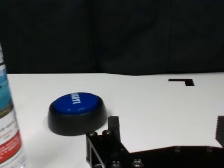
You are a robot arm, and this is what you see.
- the button @ column 77, row 111/the point at column 179, row 62 farther from lens: The point at column 179, row 62
- the point at column 179, row 80 camera depth: 20.7 inches
- the point at column 213, row 125 camera range: 13.8 inches
- the point at column 45, row 133 observed depth: 14.0 inches
- distance the button @ column 77, row 111 to the point at column 213, row 125: 7.2 inches
- true distance the point at column 149, row 137 to the point at column 80, row 30: 13.2 inches
- range to the point at column 149, row 137: 13.0 inches
